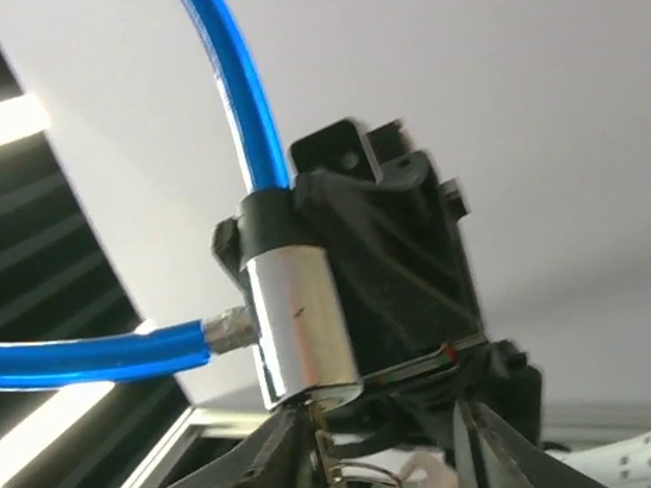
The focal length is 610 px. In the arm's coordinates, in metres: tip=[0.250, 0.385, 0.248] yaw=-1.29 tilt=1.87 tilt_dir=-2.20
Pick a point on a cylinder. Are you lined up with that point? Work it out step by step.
Cylinder: at (296, 323)
Going straight down, the gripper lands at: (386, 389)
Gap right in the picture ≈ -0.006 m
Gap up in the picture ≈ -0.016 m, ignoring height (the point only appears above the landing spot because of the viewpoint)
Picture right, in the arm's axes = (cos(yaw), sin(yaw)) = (cos(-1.29), sin(-1.29)) = (0.277, -0.961)
Picture up, in the arm's axes = (-sin(yaw), cos(yaw)) = (0.961, 0.277)
Move = gap right × picture right + gap up × picture up = -0.006 × (0.277, -0.961) + (-0.016) × (0.961, 0.277) = (-0.017, 0.001) m
Target = tip + move = (0.250, 0.385) + (-0.017, 0.001) = (0.233, 0.386) m
Length of the move = √((-0.017)² + 0.001²) = 0.017 m
Lined up (within 0.02 m)? 0.017 < 0.02, so yes
